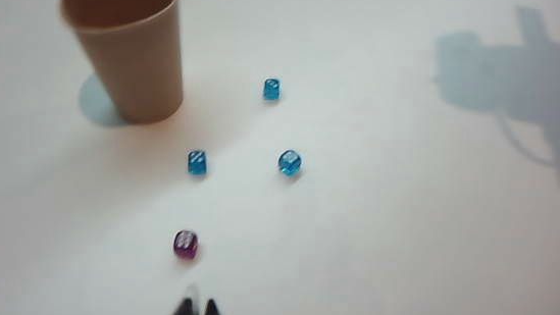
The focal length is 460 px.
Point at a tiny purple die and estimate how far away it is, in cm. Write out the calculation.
Pixel: (185, 246)
Edges: (185, 230), (185, 258)
Size in the image = 258 - 230 = 28 px
Real size ~ 1.6 cm
Depth = focal length * real size / size in the image = 460 * 1.6 / 28 = 26.3 cm
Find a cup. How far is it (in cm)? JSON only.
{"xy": [121, 8], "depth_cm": 33.1}
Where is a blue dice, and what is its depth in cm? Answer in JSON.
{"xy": [196, 156], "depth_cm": 30.7}
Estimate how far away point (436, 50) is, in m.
0.380
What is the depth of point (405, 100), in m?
0.347
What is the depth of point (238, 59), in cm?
38.6
